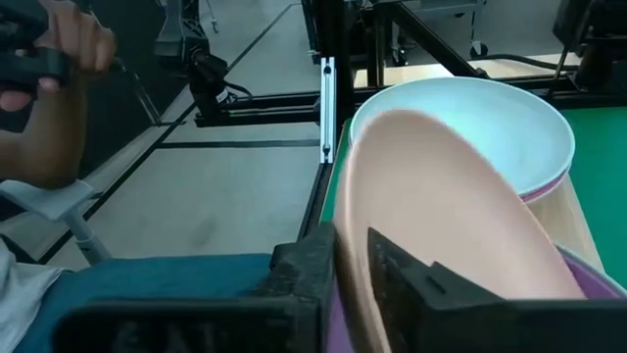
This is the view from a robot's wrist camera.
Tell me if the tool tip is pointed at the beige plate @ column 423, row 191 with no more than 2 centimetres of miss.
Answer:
Nope.
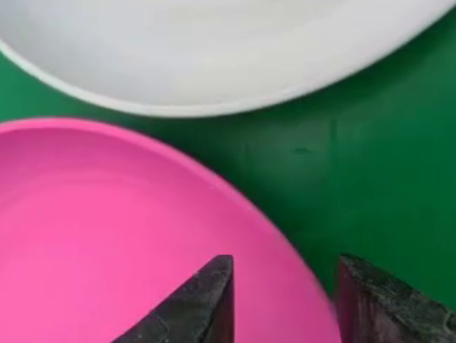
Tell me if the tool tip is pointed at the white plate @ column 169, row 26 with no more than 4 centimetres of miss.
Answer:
Nope.
